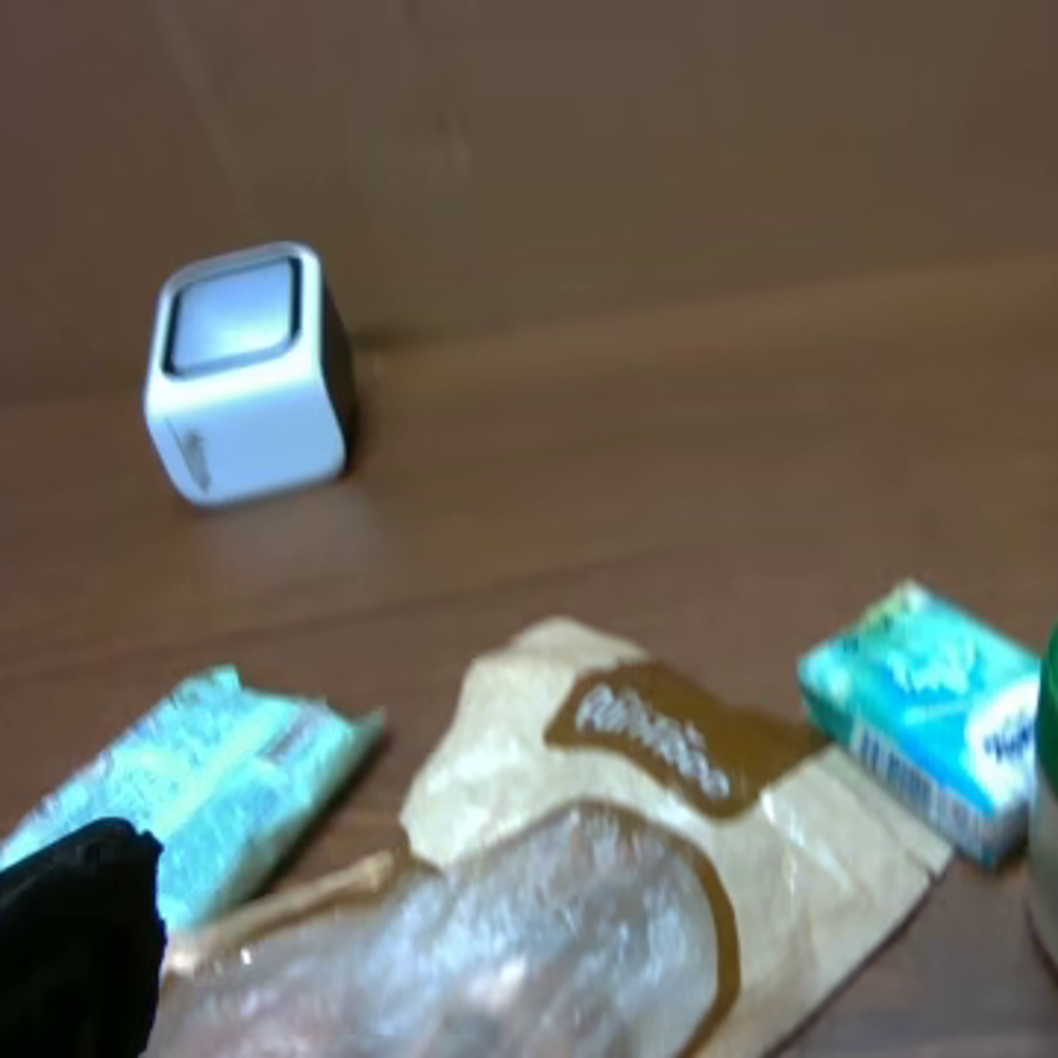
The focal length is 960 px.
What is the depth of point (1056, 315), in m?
0.48
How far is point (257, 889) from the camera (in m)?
0.28
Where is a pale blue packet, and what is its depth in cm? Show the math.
Position in the image: (921, 686)
Edges: (884, 781), (1011, 642)
Apparent span = sqrt((1011 - 884)**2 + (781 - 642)**2) = 188 px
Real span ~ 5.5 cm
Distance from the camera = focal length * real span / apparent span = 960 * 5.5 / 188 = 28.1 cm
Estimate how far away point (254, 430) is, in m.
0.47
